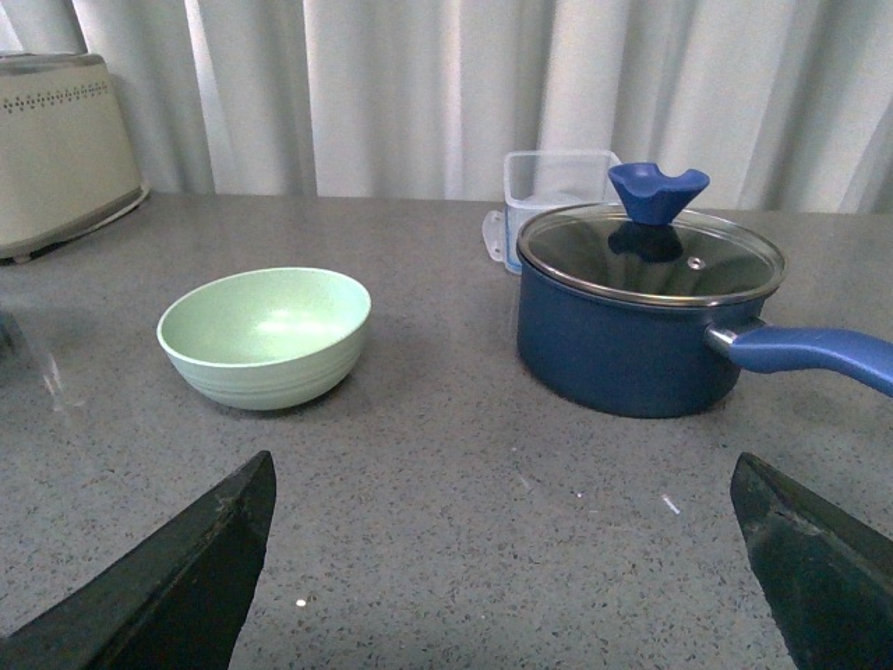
Question: What is the current distance between the fingertips and the green bowl at (263, 337)? Report lengths in cm.
Answer: 35.1

Question: Distance the end effector must still advance to draw even with the dark navy pot at (649, 311)? Report lengths in cm.
Answer: 20.5

Question: how far left or right do the fingers have to go to be in line with the dark navy pot at (649, 311)
Report lengths in cm.
Answer: 10.6 to the right

